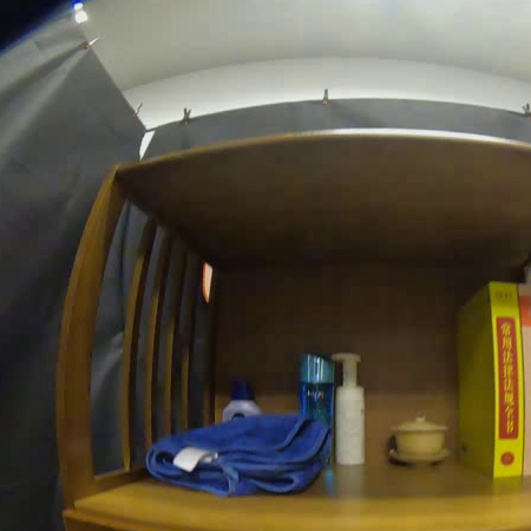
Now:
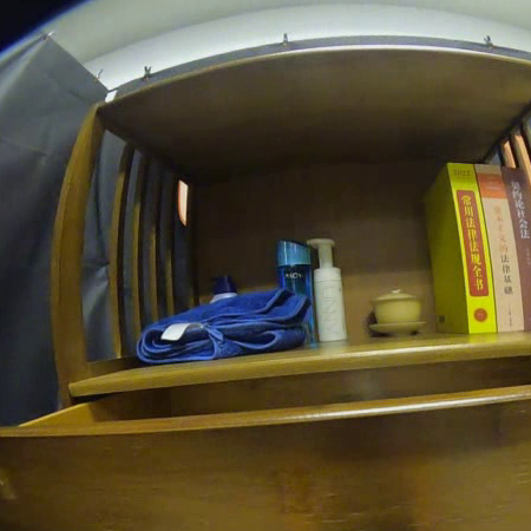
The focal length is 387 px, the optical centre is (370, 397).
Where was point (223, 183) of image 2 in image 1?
[249, 271]
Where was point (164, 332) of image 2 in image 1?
[176, 456]
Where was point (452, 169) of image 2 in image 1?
[494, 290]
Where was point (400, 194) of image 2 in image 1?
[434, 304]
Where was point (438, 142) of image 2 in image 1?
[478, 247]
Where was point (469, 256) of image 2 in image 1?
[502, 395]
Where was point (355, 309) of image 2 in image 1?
[376, 432]
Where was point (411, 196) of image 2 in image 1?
[445, 308]
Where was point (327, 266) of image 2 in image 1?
[351, 384]
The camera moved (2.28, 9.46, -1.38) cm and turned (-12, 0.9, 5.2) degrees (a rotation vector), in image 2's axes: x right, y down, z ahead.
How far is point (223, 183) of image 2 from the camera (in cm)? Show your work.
Same point in image 1: (249, 271)
Lens distortion: too large to triangulate
Depth by eye ~ 57.6 cm
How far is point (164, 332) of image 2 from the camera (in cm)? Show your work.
Same point in image 1: (176, 456)
Lens distortion: too large to triangulate
Depth by eye ~ 37.6 cm
